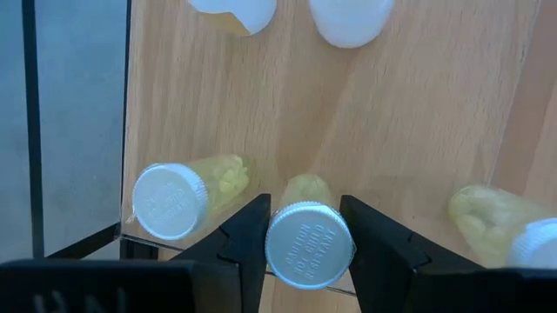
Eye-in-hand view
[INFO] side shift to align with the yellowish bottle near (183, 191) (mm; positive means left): 44
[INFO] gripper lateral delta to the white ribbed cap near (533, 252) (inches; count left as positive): -2.2
